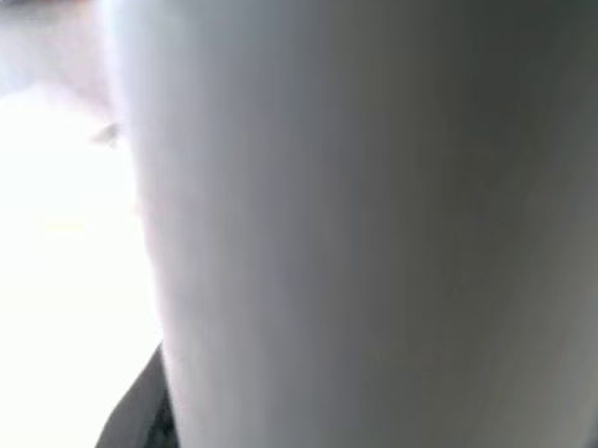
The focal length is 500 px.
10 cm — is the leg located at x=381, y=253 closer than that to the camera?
Yep.
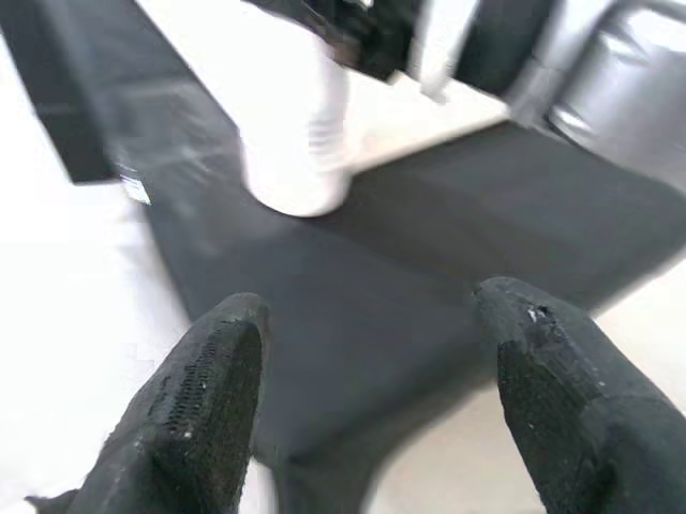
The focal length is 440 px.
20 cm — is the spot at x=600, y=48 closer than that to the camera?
Yep.
